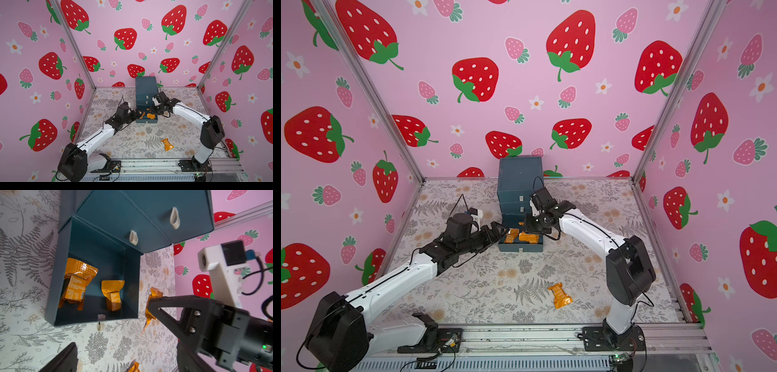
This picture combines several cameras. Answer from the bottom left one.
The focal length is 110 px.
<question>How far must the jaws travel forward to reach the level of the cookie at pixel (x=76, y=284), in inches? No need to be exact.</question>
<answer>about 5 inches</answer>
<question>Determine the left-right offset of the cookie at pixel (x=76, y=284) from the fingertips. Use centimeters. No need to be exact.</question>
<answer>left by 10 centimeters</answer>
